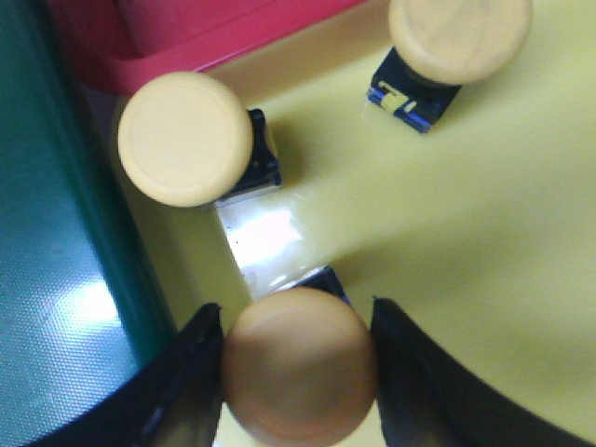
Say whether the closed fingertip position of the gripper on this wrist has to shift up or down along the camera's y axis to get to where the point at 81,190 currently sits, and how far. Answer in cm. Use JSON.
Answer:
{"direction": "up", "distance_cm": 3.9}

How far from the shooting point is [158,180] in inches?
5.08

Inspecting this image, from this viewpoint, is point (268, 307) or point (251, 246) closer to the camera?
point (268, 307)

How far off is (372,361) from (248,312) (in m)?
0.029

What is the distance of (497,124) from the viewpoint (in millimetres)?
197

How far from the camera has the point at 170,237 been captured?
0.195 meters

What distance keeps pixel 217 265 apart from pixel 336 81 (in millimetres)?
97

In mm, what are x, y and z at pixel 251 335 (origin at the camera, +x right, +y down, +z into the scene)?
(-9, 27, 100)

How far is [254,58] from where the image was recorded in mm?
181

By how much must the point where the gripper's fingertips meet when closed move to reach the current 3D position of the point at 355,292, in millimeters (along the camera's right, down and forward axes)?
(23, 3, 83)

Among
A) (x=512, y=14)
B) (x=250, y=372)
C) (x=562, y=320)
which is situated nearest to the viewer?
(x=250, y=372)

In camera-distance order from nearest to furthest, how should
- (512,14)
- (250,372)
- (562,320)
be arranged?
(250,372) → (512,14) → (562,320)

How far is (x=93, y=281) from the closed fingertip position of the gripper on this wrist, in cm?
6.8

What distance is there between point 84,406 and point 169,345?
66 millimetres

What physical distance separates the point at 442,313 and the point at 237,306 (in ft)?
0.290

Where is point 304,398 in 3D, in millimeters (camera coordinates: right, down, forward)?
(2, 39, 98)

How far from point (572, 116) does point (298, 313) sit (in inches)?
6.39

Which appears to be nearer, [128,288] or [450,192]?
[128,288]

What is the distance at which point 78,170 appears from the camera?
142 mm

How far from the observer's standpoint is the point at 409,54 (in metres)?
0.128

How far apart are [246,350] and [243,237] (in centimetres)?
10.8

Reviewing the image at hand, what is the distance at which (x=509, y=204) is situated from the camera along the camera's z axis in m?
0.195

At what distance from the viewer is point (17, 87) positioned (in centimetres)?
14.2

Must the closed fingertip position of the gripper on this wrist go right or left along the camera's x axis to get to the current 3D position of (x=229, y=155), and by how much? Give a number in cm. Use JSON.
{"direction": "left", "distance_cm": 2.1}

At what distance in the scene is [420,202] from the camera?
0.652ft

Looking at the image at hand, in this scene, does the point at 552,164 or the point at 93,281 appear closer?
the point at 93,281

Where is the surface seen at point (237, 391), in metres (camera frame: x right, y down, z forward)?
(-0.012, 0.038, 0.098)
